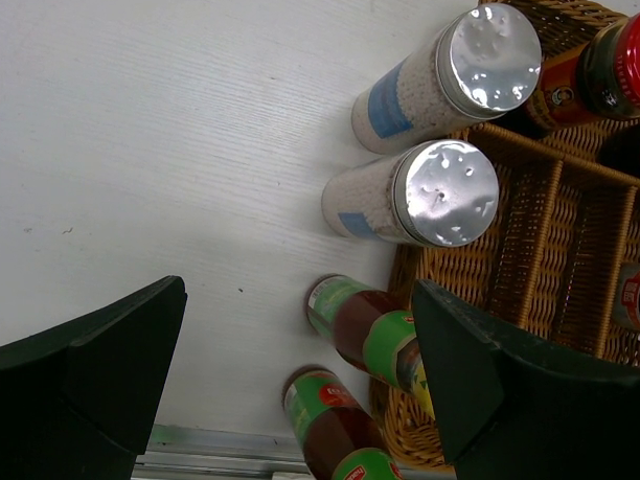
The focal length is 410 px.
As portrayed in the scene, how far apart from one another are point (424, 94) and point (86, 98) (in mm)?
242

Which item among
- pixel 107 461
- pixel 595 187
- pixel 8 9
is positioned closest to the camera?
pixel 107 461

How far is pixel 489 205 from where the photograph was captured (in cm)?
22.0

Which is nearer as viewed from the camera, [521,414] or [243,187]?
[521,414]

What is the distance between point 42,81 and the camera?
0.951ft

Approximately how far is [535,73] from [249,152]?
206 mm

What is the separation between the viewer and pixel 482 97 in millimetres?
216

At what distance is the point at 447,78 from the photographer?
0.218 meters

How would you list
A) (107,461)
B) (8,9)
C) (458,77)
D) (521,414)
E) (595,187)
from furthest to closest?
(595,187) > (8,9) > (458,77) > (107,461) > (521,414)

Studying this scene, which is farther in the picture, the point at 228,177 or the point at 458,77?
the point at 228,177

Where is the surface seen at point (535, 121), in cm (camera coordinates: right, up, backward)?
(17.8, 9.8, -34.1)

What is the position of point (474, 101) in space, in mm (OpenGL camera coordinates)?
(81, 73, -217)

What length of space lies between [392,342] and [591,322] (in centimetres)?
26.8

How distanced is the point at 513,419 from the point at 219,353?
11.40 inches

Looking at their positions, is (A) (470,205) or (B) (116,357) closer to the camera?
(B) (116,357)

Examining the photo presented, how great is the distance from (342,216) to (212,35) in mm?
177

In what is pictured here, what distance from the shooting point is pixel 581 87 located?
0.287 m

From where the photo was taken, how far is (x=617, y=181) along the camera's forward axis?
0.362 m

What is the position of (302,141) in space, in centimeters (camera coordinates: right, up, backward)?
(-1.5, 8.2, -34.3)

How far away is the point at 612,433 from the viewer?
53mm

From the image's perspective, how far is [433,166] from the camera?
21.1cm

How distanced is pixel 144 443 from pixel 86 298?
0.742ft

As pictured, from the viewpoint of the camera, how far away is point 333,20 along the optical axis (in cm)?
34.5
